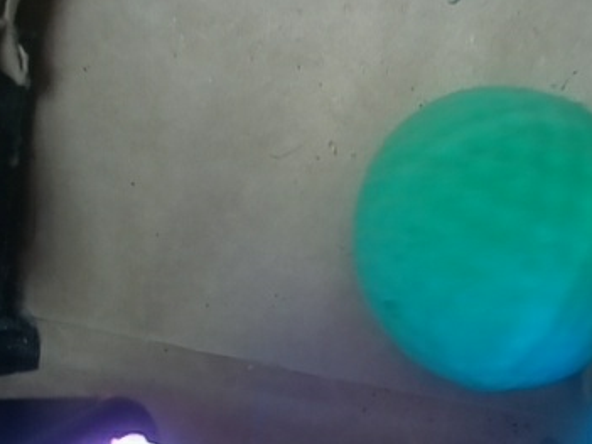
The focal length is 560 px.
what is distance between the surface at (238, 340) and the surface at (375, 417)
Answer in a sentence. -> My estimate is 1.1 in.
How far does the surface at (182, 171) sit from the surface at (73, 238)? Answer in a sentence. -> I get 1.0 in.
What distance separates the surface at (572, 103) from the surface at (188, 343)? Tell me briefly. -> Somewhere around 3.1 in.
